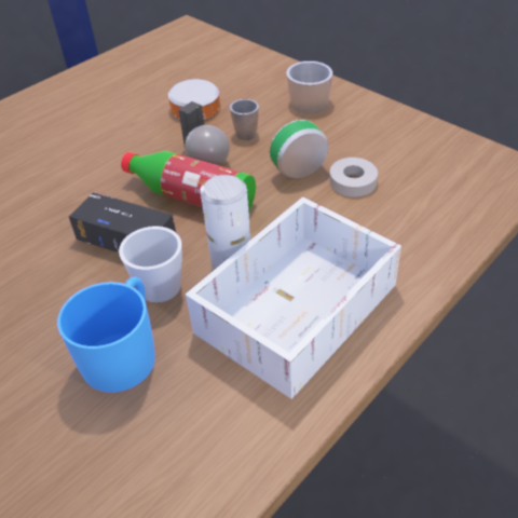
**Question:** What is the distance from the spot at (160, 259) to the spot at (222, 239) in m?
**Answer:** ~0.10 m.

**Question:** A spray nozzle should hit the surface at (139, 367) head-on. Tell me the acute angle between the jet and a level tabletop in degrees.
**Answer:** ~4 deg.

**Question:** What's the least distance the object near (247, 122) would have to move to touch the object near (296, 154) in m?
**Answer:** ~0.09 m.

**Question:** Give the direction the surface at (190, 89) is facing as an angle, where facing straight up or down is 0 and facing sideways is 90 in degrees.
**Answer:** ~0 deg.

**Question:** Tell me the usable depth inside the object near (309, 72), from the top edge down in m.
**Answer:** ~0.06 m.

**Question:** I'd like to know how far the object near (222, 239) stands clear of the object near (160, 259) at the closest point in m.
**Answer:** ~0.03 m.

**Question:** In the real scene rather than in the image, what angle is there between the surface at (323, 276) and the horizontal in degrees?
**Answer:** ~0 deg.

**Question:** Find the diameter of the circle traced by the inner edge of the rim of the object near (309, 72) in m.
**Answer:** ~0.07 m.

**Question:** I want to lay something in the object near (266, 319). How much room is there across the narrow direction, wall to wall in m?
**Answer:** ~0.13 m.

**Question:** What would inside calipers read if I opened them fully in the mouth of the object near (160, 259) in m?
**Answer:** ~0.07 m.

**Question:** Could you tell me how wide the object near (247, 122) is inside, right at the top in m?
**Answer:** ~0.04 m.

